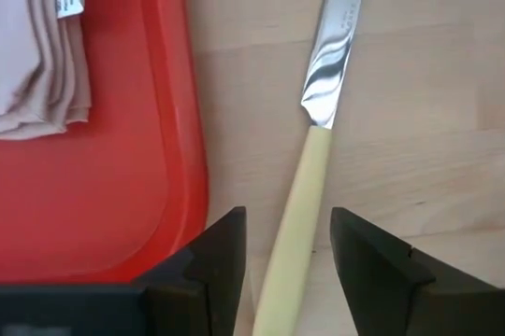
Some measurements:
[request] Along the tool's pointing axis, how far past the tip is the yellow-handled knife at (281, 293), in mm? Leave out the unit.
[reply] 6
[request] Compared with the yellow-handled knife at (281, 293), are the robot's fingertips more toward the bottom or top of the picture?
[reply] Top.
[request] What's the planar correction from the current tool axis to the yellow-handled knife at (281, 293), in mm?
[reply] 3 left; 41 down
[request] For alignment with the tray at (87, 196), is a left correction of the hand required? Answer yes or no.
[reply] Yes.
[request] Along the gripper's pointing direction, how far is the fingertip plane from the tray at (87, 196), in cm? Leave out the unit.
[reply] 3.3
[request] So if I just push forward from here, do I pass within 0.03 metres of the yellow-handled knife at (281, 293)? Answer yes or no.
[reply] No.
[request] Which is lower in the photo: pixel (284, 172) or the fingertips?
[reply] The fingertips.
